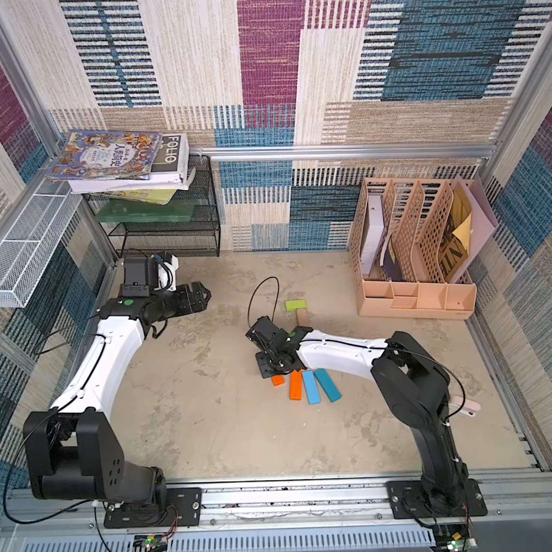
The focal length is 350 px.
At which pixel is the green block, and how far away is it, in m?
(291, 305), 1.088 m
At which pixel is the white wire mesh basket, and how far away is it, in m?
(12, 275), 0.720 m
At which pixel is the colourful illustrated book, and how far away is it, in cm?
(110, 156), 82.6 cm
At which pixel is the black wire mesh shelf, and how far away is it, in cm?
(193, 238), 121.4 cm
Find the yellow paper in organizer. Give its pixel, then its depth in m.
(463, 232), 0.918 m
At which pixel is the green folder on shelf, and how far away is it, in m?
(113, 210), 1.012 m
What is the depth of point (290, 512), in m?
0.746
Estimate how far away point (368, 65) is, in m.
0.804
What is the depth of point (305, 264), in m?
1.217
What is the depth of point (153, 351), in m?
0.988
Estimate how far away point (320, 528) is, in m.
0.751
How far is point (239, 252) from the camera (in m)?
1.267
